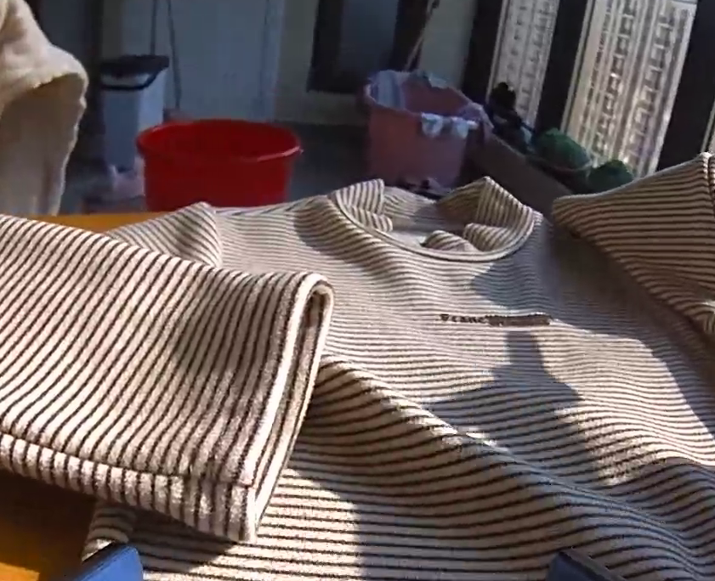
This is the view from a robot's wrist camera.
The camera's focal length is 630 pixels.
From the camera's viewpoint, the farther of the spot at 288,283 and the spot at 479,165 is the spot at 479,165.
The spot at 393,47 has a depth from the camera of 2.53 m.
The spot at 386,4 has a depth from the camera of 2.43 m.
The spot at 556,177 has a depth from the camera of 1.84 m.
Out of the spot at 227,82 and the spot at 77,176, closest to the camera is the spot at 77,176.
